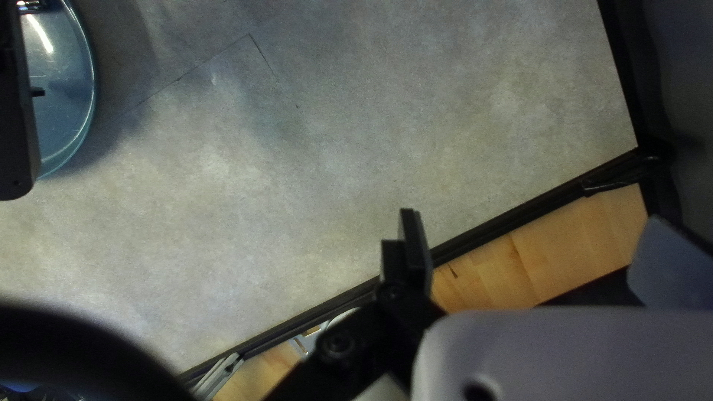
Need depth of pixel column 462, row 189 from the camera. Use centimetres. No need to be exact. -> 44 centimetres
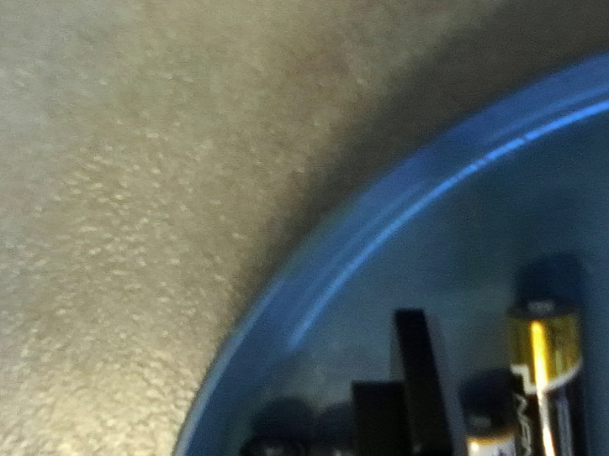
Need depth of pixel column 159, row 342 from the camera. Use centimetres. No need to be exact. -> 19 centimetres
